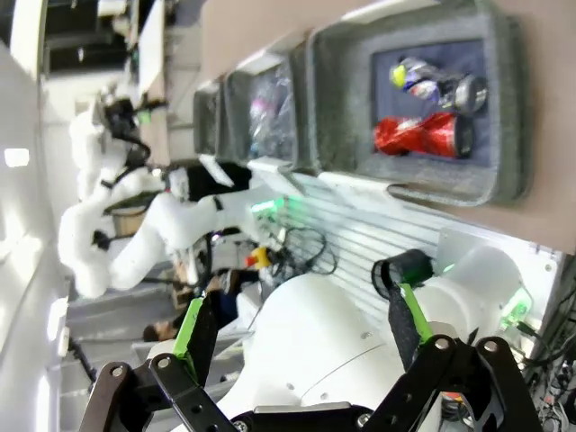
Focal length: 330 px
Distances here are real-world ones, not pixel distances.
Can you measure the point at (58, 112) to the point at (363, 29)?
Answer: 5048 millimetres
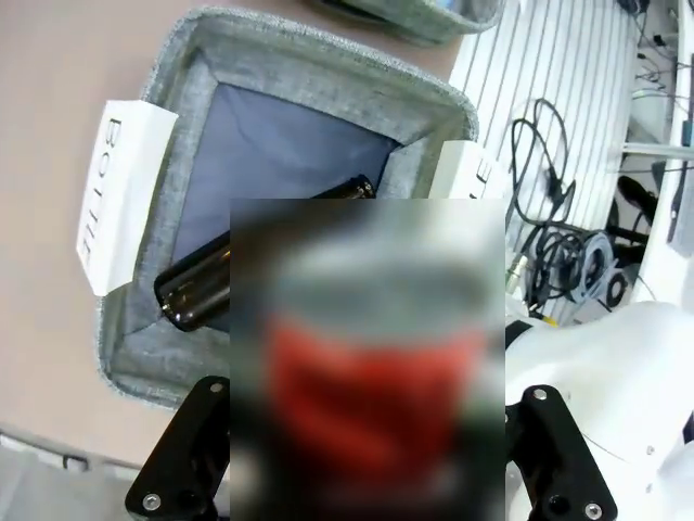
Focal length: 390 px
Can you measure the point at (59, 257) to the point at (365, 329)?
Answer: 292 millimetres
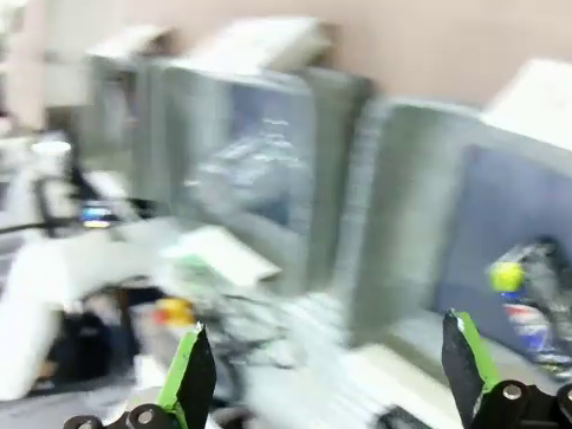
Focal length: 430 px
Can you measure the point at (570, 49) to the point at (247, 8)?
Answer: 382 millimetres
